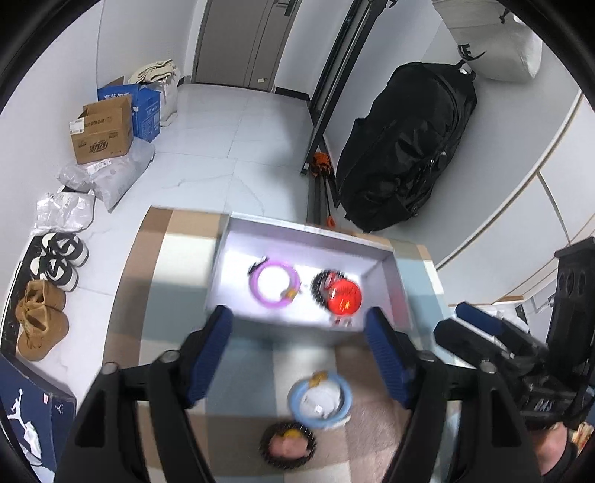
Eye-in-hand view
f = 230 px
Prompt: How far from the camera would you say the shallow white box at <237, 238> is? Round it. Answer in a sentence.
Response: Looking through the camera, the shallow white box at <237, 238> is about 0.23 meters away.

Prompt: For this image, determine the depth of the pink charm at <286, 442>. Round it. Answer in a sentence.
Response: The pink charm at <286, 442> appears at a camera distance of 0.14 meters.

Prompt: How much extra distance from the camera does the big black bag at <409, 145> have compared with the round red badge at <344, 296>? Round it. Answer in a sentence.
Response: Compared with the round red badge at <344, 296>, the big black bag at <409, 145> is farther from the lens by 0.13 meters.

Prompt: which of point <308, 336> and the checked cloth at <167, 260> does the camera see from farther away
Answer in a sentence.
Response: Depth comparison of point <308, 336> and the checked cloth at <167, 260>: the farther is the checked cloth at <167, 260>.

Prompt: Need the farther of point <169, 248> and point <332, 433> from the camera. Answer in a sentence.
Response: Depth comparison of point <169, 248> and point <332, 433>: the farther is point <169, 248>.

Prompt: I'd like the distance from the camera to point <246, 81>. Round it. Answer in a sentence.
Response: From where the picture was taken, point <246, 81> is about 1.78 meters away.

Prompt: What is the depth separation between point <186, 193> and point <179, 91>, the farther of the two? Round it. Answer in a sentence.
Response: With point <186, 193> set to zero depth, point <179, 91> sits at 0.63 meters.

